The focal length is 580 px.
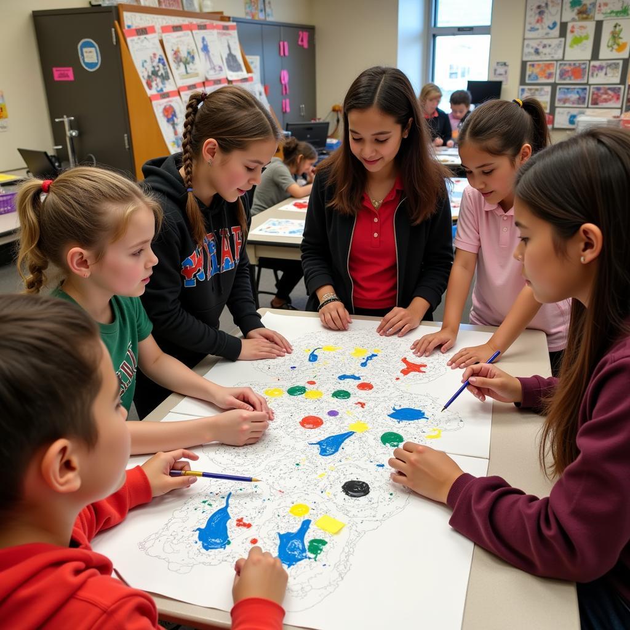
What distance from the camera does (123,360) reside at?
1.24 metres

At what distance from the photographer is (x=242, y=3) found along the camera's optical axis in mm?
5723

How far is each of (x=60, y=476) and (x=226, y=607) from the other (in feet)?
0.95

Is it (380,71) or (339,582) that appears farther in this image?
(380,71)

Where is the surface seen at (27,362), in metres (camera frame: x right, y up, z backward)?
(-0.28, -0.05, -0.56)

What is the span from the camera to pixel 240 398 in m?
1.18

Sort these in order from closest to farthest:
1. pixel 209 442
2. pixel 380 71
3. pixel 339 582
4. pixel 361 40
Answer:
pixel 339 582 < pixel 209 442 < pixel 380 71 < pixel 361 40

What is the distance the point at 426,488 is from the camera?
2.95ft

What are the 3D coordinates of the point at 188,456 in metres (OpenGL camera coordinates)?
(-0.22, -0.24, -0.99)

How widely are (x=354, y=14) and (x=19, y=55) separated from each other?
4315 mm

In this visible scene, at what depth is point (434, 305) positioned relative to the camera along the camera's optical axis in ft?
5.63

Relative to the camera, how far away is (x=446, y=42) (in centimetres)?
711

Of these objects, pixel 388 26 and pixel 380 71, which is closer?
pixel 380 71

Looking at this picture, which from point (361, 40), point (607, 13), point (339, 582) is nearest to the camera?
point (339, 582)

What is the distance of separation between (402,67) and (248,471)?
6.81m

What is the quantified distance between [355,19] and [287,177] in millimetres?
4301

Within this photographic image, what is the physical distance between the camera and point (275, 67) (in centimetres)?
596

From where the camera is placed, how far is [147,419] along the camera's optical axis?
3.80ft

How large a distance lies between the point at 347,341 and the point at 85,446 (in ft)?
3.14

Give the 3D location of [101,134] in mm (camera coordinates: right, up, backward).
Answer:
(-1451, 1226, -3908)

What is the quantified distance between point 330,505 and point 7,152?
147 inches

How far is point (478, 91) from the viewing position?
6.33 m
